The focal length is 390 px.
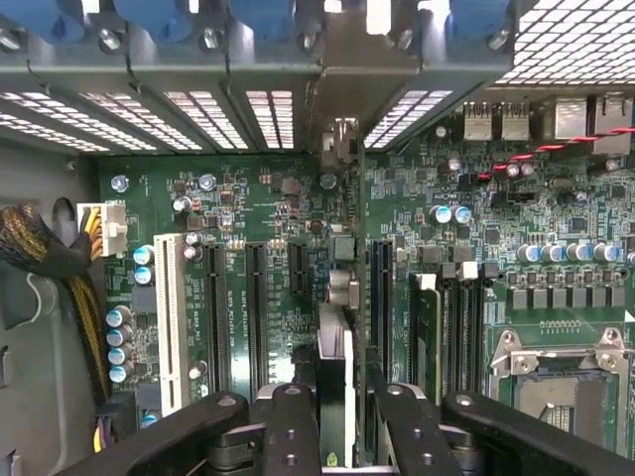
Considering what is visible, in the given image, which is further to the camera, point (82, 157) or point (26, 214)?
point (82, 157)

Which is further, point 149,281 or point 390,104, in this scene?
point 149,281

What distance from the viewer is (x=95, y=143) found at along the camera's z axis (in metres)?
0.155

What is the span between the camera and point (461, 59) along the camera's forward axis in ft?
0.275

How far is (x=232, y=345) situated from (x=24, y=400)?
8.4 cm

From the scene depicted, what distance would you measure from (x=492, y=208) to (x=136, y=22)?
0.573 ft

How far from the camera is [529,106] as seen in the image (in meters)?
0.176

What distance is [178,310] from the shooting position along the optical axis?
7.13 inches

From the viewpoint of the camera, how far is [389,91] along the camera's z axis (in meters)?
0.099

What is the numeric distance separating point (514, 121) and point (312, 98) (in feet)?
0.390

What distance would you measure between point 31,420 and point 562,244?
0.249 m

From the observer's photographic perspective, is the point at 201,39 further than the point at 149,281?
No

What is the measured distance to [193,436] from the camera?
3.42 inches

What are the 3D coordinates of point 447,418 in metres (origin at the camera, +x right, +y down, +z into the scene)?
(0.034, 0.045, 0.100)

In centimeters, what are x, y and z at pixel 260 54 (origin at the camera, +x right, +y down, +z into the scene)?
(-1.2, -4.0, 8.2)

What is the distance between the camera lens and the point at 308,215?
0.192m

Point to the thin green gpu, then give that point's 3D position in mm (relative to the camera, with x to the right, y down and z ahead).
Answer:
[334,348], at (6, 33, 123)

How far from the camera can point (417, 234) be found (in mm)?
194
